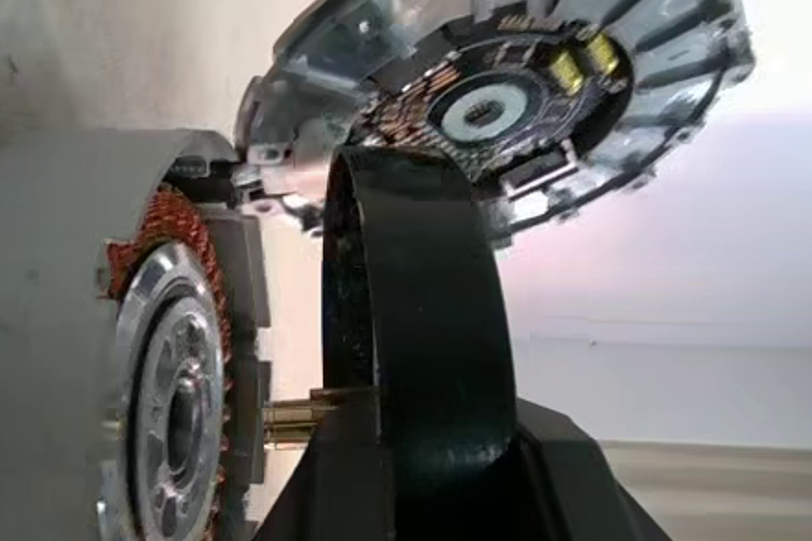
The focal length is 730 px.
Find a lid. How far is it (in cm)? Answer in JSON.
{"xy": [550, 48], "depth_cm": 11.7}
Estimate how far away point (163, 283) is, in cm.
10.6
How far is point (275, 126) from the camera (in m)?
0.120
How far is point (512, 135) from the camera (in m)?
0.139
